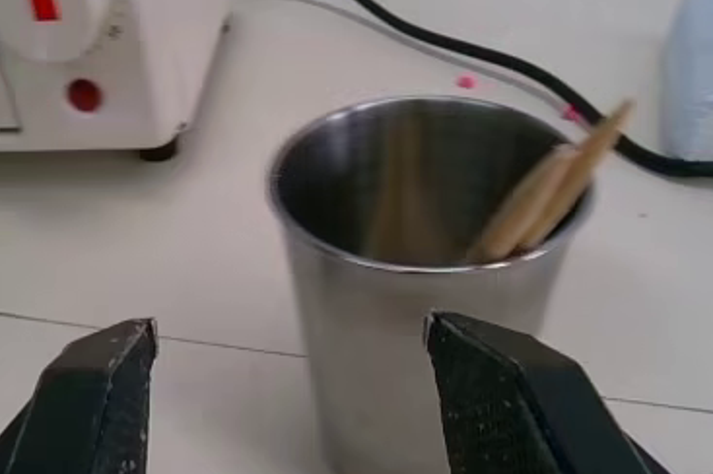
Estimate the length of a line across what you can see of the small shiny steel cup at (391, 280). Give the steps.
Physical span ≈ 8.9 cm
Opposite edges: (324, 438), (469, 100)
Span in pixels = √((469 - 324)² + (438 - 100)²) = 368 px
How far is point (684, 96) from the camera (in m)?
0.285
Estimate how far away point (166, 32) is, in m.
0.273
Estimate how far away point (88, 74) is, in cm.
27.0
